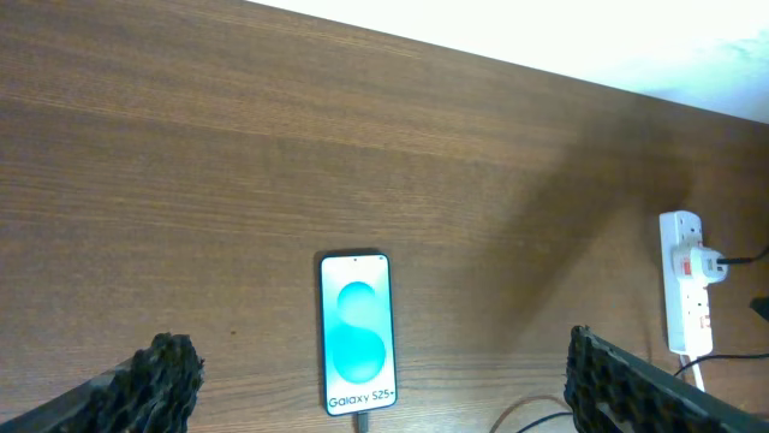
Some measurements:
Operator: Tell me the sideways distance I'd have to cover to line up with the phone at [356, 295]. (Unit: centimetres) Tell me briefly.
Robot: Maybe 3.0 cm left.
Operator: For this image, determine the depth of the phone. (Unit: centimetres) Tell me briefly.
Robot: Its depth is about 40.8 cm.
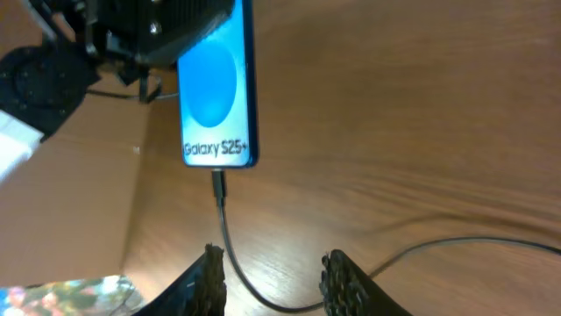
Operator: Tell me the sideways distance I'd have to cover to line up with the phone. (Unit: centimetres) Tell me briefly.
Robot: Maybe 4.0 cm left.
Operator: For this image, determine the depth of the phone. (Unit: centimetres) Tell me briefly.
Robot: Its depth is about 18.1 cm.
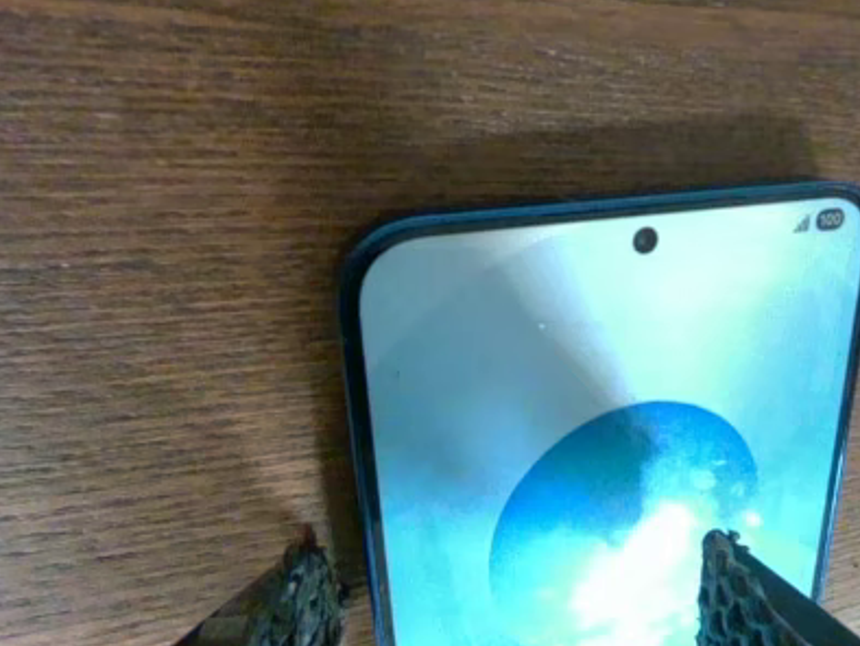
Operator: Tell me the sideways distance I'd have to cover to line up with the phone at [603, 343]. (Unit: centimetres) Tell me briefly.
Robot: Maybe 1.2 cm right.
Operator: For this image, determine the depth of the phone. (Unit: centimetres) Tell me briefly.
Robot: Its depth is about 9.1 cm.
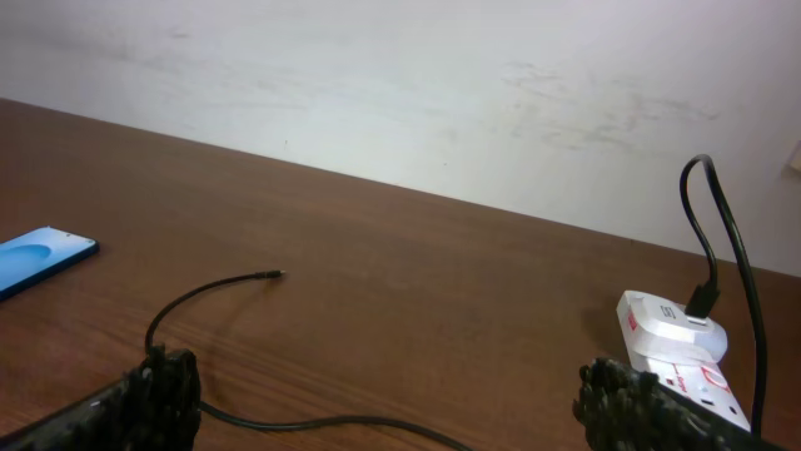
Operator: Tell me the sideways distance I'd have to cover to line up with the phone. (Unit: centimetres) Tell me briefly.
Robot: Maybe 33.6 cm left.
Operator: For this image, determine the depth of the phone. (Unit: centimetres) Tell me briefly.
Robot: Its depth is about 38.6 cm.
